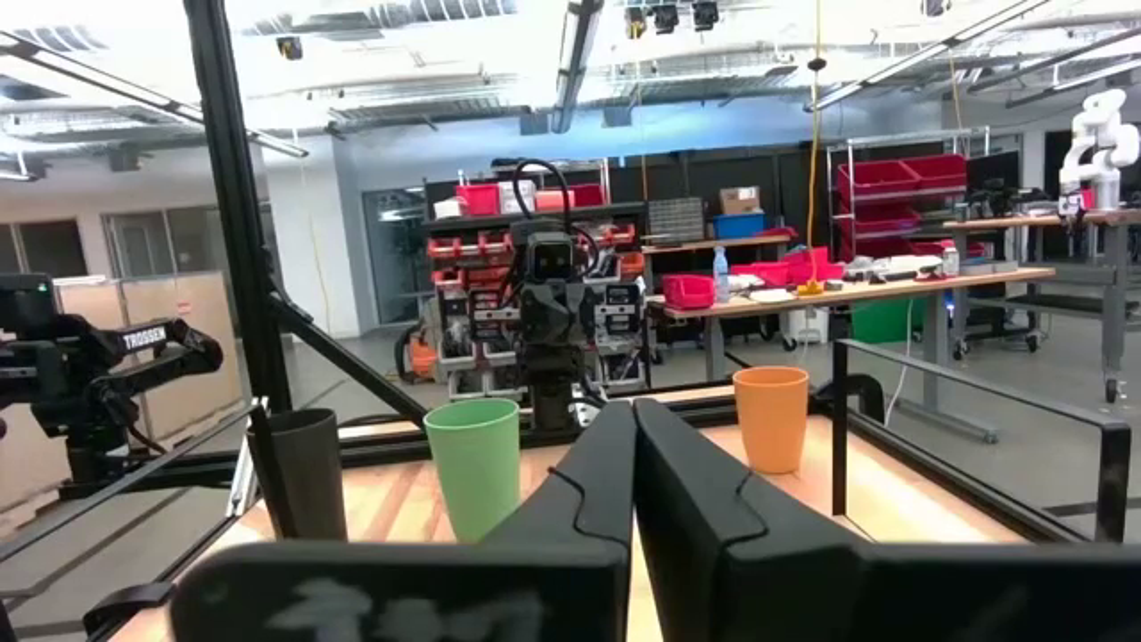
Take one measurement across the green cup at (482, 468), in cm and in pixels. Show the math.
Real span ≈ 7.1 cm
Endpoints: (440, 479), (519, 459)
Span in the image = √((519 - 440)² + (479 - 459)²) = 81 px
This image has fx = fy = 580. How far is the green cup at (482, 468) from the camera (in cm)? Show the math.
Distance = focal length × real span / span in the image = 580 × 7.1 / 81 = 50.8 cm
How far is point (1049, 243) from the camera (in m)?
3.534
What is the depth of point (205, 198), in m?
4.634
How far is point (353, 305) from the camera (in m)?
5.280
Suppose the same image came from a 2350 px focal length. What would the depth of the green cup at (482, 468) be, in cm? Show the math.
Distance = focal length × real span / span in the image = 2350 × 7.1 / 81 = 206.0 cm
